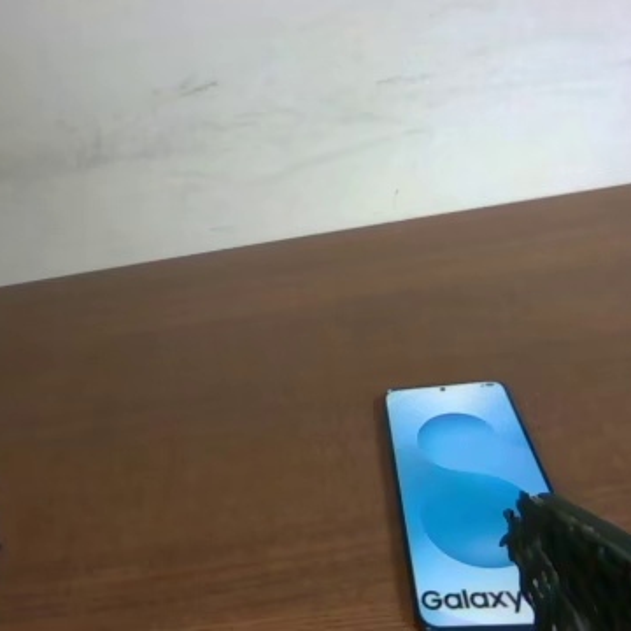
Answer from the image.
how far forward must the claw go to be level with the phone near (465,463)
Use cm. The remaining forward travel before the fingers are even with the phone near (465,463) is 17.4 cm.
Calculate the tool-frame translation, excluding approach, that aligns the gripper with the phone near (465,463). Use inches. The in-plane displacement from the gripper axis to the phone near (465,463) amounts to 4.4 in right and 5.4 in down.
